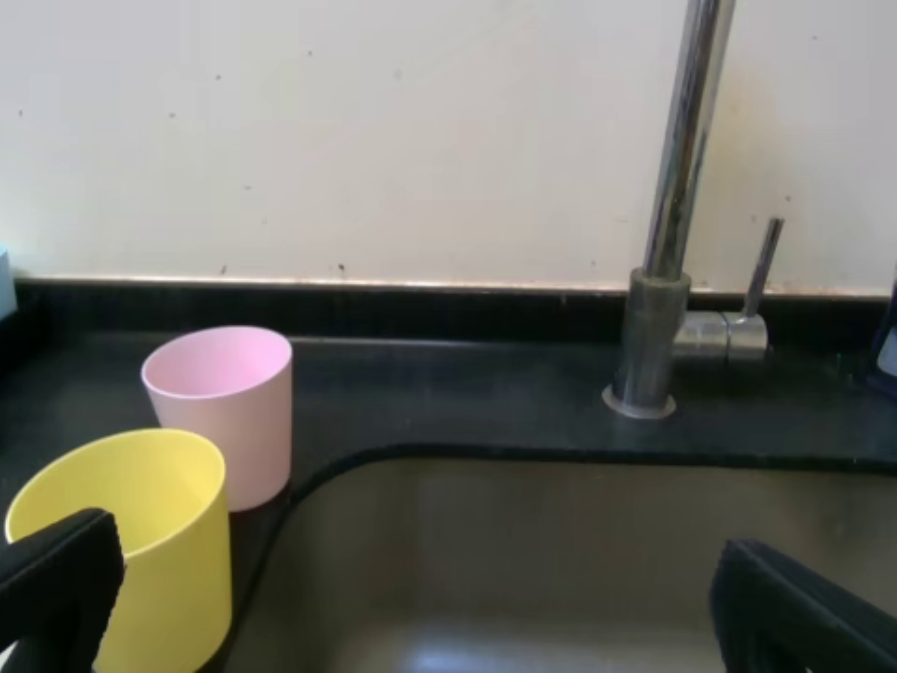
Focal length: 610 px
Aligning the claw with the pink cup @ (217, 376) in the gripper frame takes 12 centimeters to the left and 12 centimeters down.
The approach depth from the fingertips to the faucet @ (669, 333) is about 31 centimeters.
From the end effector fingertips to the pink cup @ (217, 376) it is 29 centimeters.
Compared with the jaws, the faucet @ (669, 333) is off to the right.
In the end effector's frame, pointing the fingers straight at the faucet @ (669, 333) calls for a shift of 17 centimeters to the right and 12 centimeters down.
